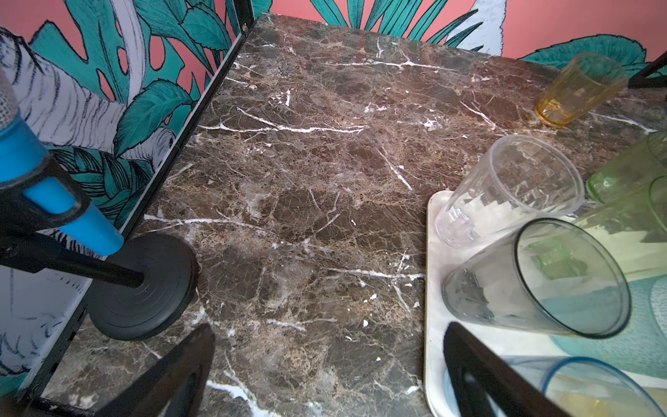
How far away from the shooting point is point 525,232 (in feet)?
0.64

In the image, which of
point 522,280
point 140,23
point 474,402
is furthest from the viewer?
point 140,23

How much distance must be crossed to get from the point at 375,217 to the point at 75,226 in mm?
310

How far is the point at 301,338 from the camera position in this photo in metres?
0.27

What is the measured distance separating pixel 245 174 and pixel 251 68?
0.24 m

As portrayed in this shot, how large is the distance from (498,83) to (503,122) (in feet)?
0.35

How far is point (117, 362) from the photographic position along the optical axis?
0.26m

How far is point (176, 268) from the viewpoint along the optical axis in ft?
0.93

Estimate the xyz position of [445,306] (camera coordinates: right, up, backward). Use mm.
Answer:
(149, -123, -294)

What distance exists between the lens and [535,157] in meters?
0.24

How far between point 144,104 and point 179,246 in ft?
0.73

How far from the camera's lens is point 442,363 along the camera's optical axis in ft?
0.88

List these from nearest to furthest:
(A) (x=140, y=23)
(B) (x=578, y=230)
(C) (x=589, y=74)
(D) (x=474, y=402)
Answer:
(D) (x=474, y=402)
(B) (x=578, y=230)
(A) (x=140, y=23)
(C) (x=589, y=74)

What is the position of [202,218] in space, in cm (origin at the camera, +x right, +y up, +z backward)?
(-17.7, -2.1, -33.0)

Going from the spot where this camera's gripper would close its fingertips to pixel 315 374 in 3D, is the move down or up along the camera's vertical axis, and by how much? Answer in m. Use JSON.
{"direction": "down", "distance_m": 0.129}

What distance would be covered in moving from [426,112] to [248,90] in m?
0.34

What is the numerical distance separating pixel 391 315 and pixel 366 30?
567mm

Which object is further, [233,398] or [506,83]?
[506,83]

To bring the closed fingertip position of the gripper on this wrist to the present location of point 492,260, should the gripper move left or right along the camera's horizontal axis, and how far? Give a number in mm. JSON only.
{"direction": "right", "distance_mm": 145}

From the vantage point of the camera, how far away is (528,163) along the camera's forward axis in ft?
0.80

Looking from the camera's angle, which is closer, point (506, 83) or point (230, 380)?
point (230, 380)

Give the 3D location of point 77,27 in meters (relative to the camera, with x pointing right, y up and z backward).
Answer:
(-0.277, 0.181, -0.258)

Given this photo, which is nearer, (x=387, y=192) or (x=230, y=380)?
(x=230, y=380)

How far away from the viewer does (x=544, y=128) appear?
1.454ft

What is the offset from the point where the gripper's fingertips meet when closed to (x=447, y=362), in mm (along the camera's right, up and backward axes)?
(48, -10, 2)

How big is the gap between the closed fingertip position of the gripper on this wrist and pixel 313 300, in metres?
0.21

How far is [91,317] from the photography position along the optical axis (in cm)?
25.7
